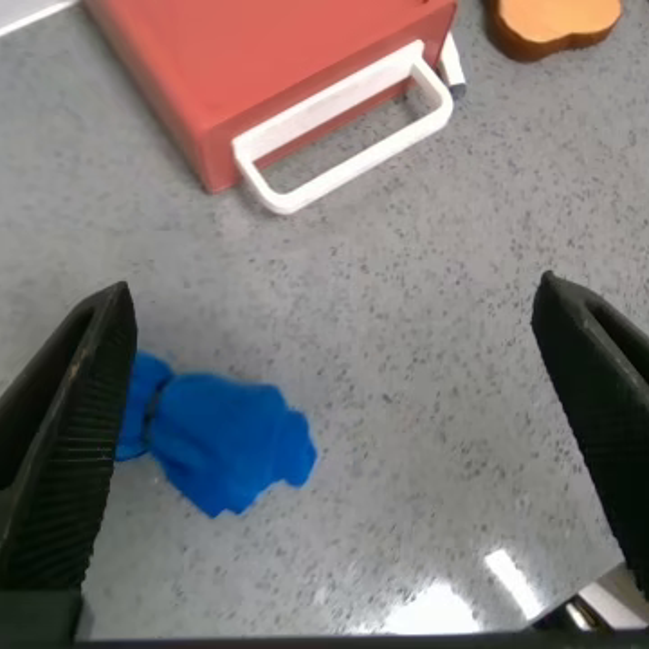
From this view, does the white handle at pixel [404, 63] appear wider than 0.02 meters? Yes or no? Yes.
Going by the photo, to move the white handle to where the red box at pixel [229, 60] is, would you go right or left? left
